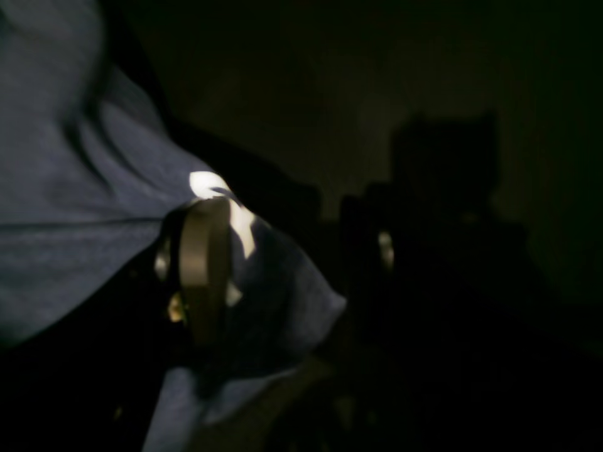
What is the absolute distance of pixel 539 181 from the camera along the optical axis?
0.518 feet

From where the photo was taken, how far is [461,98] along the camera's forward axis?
164 mm

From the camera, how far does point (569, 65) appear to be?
6.24 inches

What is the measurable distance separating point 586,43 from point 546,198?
0.071m

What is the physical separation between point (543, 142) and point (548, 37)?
0.157ft

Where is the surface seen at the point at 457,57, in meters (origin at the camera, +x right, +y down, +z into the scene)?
(0.073, -0.079, 0.165)

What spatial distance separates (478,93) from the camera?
163 mm

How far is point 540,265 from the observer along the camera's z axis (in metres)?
0.157

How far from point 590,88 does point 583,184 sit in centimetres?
4.3

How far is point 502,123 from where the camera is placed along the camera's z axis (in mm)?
161

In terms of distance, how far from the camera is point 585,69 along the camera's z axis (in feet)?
0.517

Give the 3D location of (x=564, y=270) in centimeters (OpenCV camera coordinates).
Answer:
(11.4, 1.9, 15.6)

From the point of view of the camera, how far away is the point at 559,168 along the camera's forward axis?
157 millimetres
